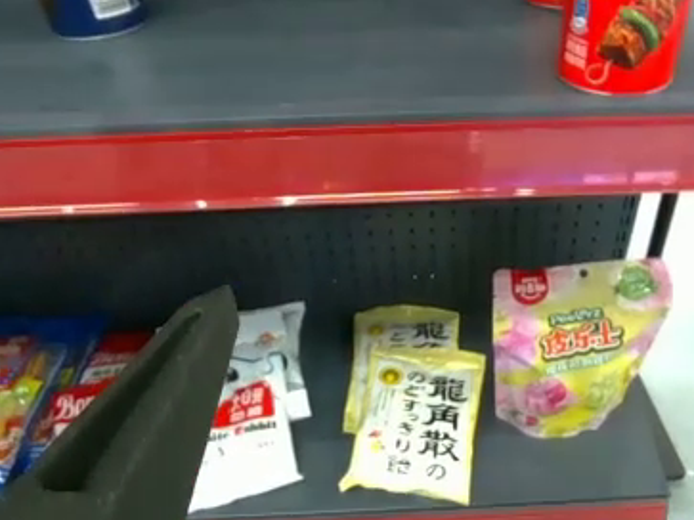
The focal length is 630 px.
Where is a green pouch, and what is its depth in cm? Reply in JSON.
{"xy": [584, 350], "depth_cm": 62.3}
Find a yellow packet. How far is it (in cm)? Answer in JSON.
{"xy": [429, 417], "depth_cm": 67.7}
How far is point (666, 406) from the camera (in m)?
1.327
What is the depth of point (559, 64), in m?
0.344
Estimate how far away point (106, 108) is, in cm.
32.8
